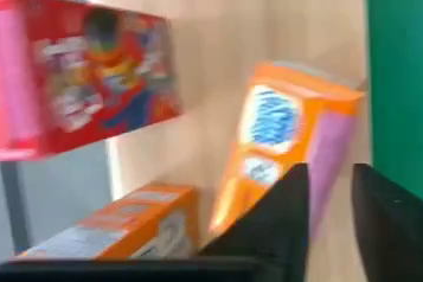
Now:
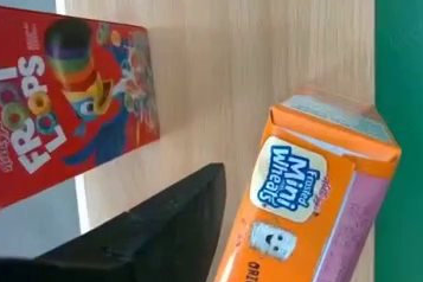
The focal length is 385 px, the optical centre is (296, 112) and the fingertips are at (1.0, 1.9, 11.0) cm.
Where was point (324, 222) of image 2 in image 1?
[300, 151]
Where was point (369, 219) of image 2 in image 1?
[338, 149]
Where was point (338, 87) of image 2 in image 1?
[333, 65]
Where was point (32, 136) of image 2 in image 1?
[76, 101]
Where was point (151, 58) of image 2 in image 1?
[171, 45]
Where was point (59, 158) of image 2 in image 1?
[98, 120]
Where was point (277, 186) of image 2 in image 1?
[262, 126]
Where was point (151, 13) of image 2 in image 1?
[170, 6]
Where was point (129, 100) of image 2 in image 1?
[153, 79]
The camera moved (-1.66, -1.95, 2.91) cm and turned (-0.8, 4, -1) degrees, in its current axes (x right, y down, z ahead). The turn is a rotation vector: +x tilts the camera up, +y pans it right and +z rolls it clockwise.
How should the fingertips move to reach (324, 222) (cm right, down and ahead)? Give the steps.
In image 1: (300, 151)
Lens distortion: small
Without the rotation = (300, 151) rotated by (0.8, -4, 1) degrees = (272, 145)
Shift in y = 145 - 222 = -77 px
Pixels from centre = 145 - 112 = 33 px
Depth = (focal length * move down - pixels from centre * move ahead) / shift = (385 * (-1.95) - 33 * 2.91) / (-77) = (-750.75 - 96.03) / (-77) = -846.78 / (-77) = 11.0 cm
Right of the camera = (x - centre x) * depth / focal length = (324 - 296) * 11.0 / 385 = 0.8 cm
Down from the camera = (y - centre y) * depth / focal length = (222 - 112) * 11.0 / 385 = 3.1 cm
From the fingertips = (right, down, depth) - fingertips = (0.8, 3.1, 11.0) - (1.0, 1.9, 11.0) = (-0.2, 1.2, 0.0) cm
Between the fingers? maybe
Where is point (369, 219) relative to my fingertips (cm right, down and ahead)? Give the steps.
In image 1: (338, 149)
Lens distortion: small
Without the rotation = (338, 149) rotated by (0.8, -4, 1) degrees = (310, 144)
Shift in y = 144 - 219 = -75 px
Pixels from centre = 144 - 112 = 32 px
Depth = (focal length * move down - pixels from centre * move ahead) / shift = (385 * (-1.95) - 32 * 2.91) / (-75) = (-750.75 - 93.12) / (-75) = -843.87 / (-75) = 11.3 cm
Right of the camera = (x - centre x) * depth / focal length = (369 - 296) * 11.3 / 385 = 2.1 cm
Down from the camera = (y - centre y) * depth / focal length = (219 - 112) * 11.3 / 385 = 3.1 cm
From the fingertips = (right, down, depth) - fingertips = (2.1, 3.1, 11.3) - (1.0, 1.9, 11.0) = (1.1, 1.2, 0.3) cm
Between the fingers? maybe
